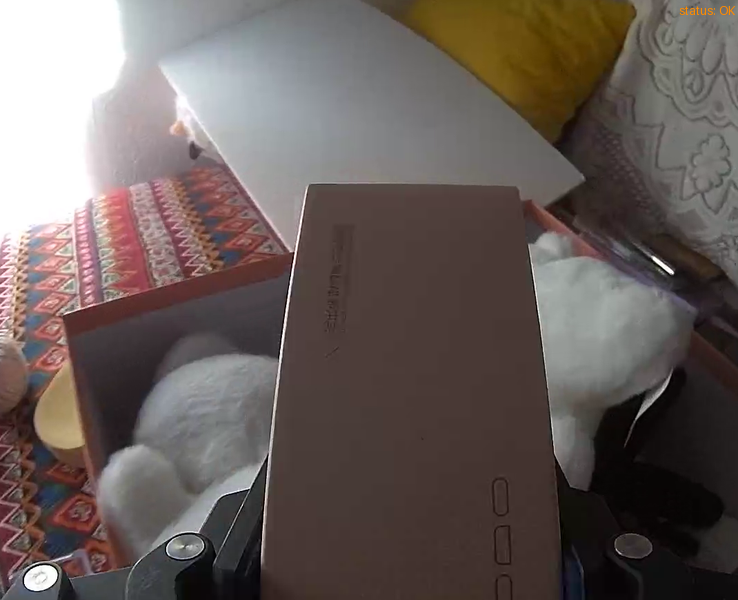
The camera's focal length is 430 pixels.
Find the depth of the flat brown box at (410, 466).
~7.9 centimeters
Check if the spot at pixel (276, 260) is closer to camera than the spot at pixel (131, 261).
yep
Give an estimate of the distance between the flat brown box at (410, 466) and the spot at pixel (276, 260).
~23.5 centimeters
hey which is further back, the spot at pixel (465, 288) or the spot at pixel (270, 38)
the spot at pixel (270, 38)
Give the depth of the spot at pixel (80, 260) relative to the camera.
~37.3 centimeters
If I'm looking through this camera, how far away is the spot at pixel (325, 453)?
~8.2 centimeters
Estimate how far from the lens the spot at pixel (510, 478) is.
~7.6 centimeters
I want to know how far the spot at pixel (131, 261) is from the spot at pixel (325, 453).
~36.7 centimeters
